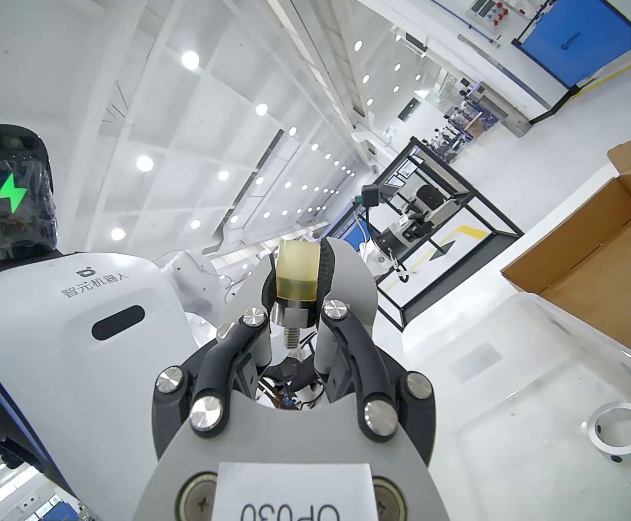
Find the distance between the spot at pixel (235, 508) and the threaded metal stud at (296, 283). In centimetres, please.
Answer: 7.9
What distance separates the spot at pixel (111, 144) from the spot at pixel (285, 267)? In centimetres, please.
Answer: 344.1
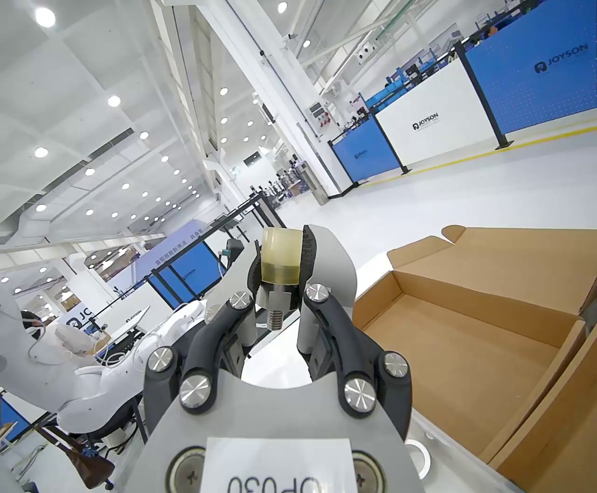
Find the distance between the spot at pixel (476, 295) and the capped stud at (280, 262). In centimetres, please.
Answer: 40.6
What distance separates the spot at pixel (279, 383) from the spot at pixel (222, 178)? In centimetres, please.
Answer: 541.9
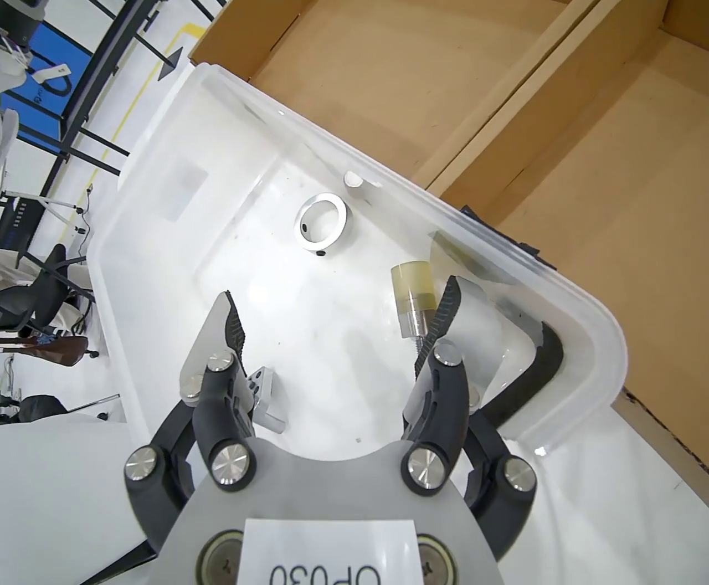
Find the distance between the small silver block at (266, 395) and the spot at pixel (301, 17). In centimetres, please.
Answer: 42.6
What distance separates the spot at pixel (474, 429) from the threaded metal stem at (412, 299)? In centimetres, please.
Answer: 9.6
